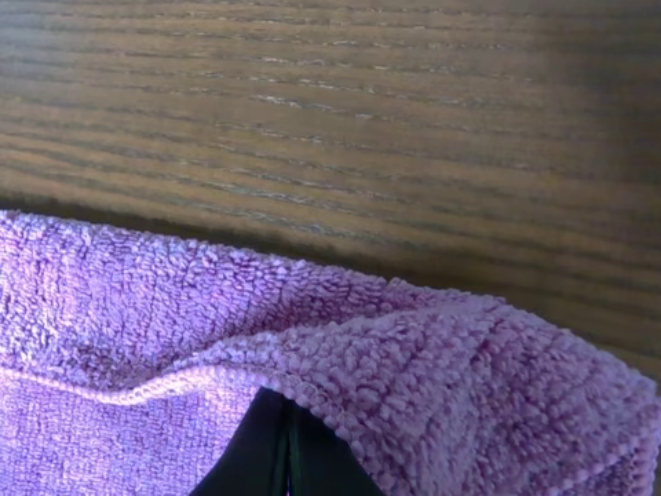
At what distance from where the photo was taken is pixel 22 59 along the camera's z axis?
0.15 meters

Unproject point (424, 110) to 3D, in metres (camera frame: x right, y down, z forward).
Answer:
(0.025, -0.037, 0.124)

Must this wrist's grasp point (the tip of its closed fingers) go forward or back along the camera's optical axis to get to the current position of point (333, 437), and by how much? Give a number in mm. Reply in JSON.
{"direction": "back", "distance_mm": 28}

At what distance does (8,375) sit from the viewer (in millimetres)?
127

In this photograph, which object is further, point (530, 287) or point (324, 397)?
point (530, 287)

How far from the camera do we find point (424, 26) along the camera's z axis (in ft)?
0.42

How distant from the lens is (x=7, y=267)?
5.03 inches

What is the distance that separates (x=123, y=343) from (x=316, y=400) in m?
0.07

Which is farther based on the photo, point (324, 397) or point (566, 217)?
point (566, 217)

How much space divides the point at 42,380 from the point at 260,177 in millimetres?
87

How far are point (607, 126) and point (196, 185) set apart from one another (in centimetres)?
11.0

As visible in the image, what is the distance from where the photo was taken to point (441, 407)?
90 mm

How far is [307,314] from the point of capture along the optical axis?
11.4cm

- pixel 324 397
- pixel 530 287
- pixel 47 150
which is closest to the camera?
pixel 324 397

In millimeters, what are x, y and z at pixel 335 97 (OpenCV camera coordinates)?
(1, -43, 128)

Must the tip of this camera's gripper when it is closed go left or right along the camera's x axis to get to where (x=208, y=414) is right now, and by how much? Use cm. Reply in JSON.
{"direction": "left", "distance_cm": 2.3}

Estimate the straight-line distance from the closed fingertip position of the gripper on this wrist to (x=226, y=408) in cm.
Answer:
3.0

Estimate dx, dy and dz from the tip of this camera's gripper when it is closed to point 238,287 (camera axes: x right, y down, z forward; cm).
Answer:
(-1.4, -2.4, 2.2)

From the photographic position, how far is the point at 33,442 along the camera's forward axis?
0.12m

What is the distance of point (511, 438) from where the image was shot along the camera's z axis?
95 mm

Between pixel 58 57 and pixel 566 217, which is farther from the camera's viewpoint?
pixel 58 57

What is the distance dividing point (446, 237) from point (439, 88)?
41 millimetres

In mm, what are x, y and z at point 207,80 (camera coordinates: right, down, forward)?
(-38, -52, 135)

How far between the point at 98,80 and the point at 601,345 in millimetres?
163

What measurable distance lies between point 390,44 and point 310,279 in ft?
0.23

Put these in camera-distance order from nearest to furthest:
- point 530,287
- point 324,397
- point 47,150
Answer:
1. point 324,397
2. point 530,287
3. point 47,150

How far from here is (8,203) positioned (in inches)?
5.45
